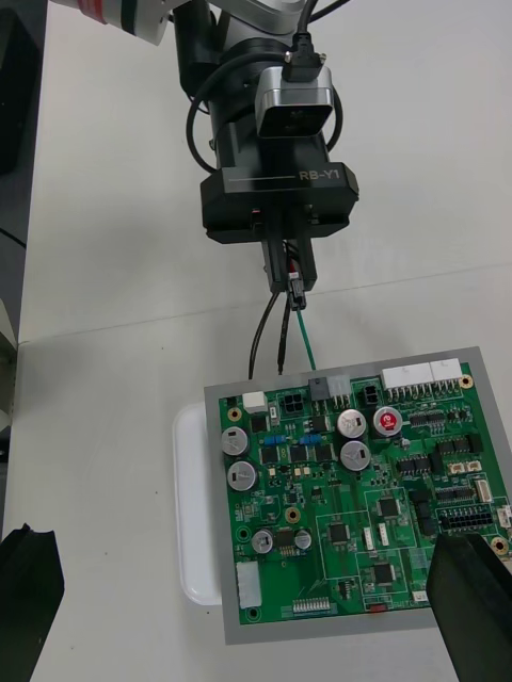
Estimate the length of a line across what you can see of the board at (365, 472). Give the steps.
Physical span ≈ 13.9 cm
Opposite edges: (356, 378), (379, 611)
Span in the image = √((379 - 356)² + (611 - 378)²) = 234 px
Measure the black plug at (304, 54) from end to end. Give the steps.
Physical span ≈ 2.5 cm
Opposite edges: (304, 32), (304, 81)
Span in the image = 81 - 32 = 49 px
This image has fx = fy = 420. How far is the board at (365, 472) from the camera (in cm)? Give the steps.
Depth = focal length × physical span / span in the image = 420 × 13.9 / 234 = 24.9 cm
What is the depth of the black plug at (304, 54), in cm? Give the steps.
Depth = focal length × physical span / span in the image = 420 × 2.5 / 49 = 21.4 cm
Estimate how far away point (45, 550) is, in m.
0.089
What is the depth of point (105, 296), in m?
0.510
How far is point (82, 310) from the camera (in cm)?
50.9
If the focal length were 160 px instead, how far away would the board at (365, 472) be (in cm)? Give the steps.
Depth = focal length × physical span / span in the image = 160 × 13.9 / 234 = 9.5 cm
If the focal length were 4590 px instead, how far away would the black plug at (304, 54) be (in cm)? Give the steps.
Depth = focal length × physical span / span in the image = 4590 × 2.5 / 49 = 234.2 cm
